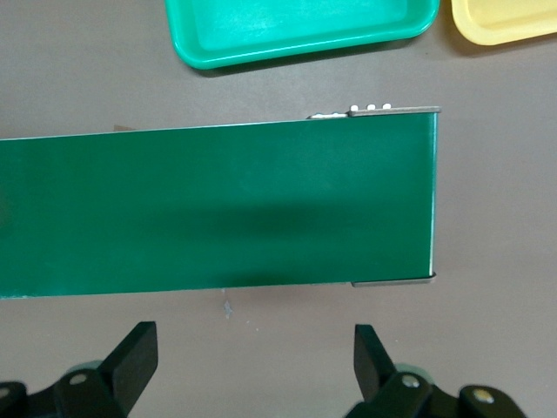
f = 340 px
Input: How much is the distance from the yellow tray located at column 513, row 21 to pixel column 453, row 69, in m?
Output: 0.065
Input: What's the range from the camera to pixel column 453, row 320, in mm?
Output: 395
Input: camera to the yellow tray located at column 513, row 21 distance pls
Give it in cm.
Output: 32.2
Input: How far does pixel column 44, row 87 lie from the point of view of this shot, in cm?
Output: 35.0
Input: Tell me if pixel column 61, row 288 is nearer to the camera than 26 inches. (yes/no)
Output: Yes
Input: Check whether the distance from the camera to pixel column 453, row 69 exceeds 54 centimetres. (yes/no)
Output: No
